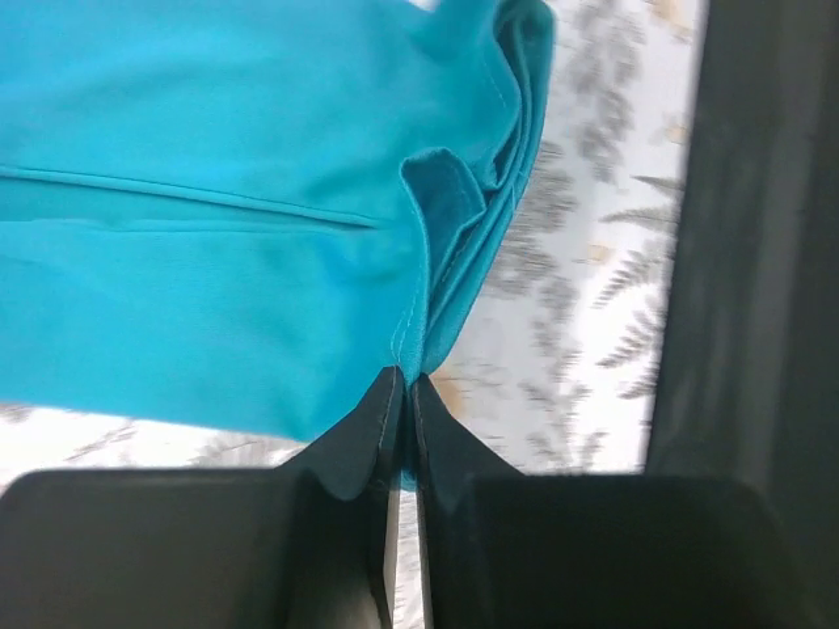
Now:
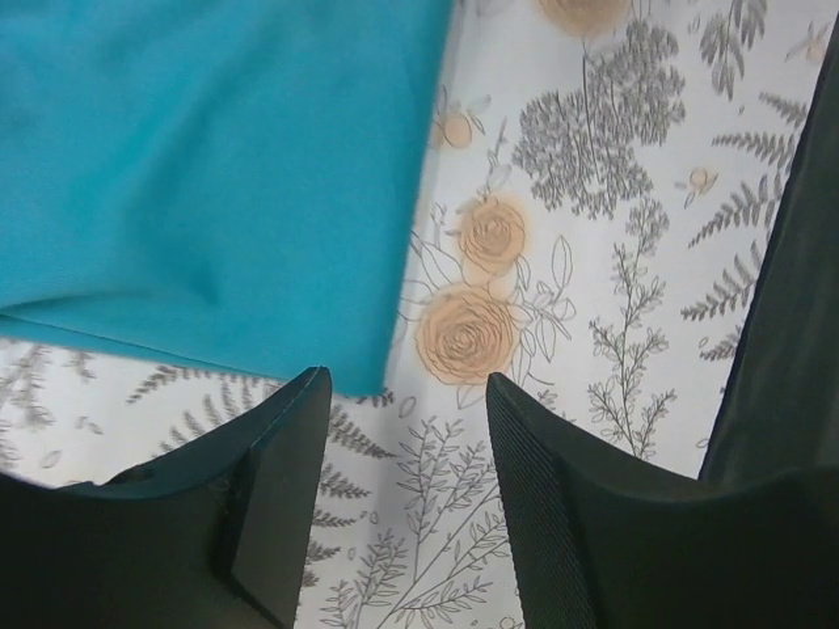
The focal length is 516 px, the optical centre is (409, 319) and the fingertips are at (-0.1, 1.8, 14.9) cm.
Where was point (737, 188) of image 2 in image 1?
[625, 255]
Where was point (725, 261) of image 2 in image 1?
[628, 317]
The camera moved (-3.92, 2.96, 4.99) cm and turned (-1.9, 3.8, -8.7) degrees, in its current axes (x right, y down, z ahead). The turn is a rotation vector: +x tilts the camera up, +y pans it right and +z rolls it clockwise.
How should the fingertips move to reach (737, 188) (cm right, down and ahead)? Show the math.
Same point in image 1: (625, 255)
Lens distortion: small
Corrected for the turn = (625, 255) rotated by (1.9, -3.8, 8.7) degrees = (595, 270)
Disparity in x = 595 − 737 = -142 px
Pixels from centre = 595 − 409 = 186 px
Depth = (focal length × move right − pixels from centre × move ahead) / disparity = (516 × (-3.92) − 186 × 4.99) / (-142) = (-2022.72 − 928.14) / (-142) = -2950.86 / (-142) = 20.8 cm
Right of the camera ≈ 13.4 cm
Down from the camera ≈ -5.4 cm
From the fingertips = (right, down, depth) − fingertips = (13.4, -5.4, 20.8) − (-0.1, 1.8, 14.9) = (13.5, -7.2, 5.9) cm
Between the fingers? no
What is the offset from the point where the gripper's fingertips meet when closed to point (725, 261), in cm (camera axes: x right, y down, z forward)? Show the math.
Same point in image 1: (628, 317)
Lens distortion: small
Corrected for the turn = (628, 317) rotated by (1.9, -3.8, 8.7) degrees = (588, 330)
Disparity in x = 588 − 725 = -137 px
Pixels from centre = 588 − 409 = 179 px
Depth = (focal length × move right − pixels from centre × move ahead) / disparity = (516 × (-3.92) − 179 × 4.99) / (-137) = (-2022.72 − 893.21) / (-137) = -2915.93 / (-137) = 21.3 cm
Right of the camera ≈ 13.3 cm
Down from the camera ≈ -2.4 cm
From the fingertips = (right, down, depth) − fingertips = (13.3, -2.4, 21.3) − (-0.1, 1.8, 14.9) = (13.4, -4.2, 6.4) cm
Between the fingers? no
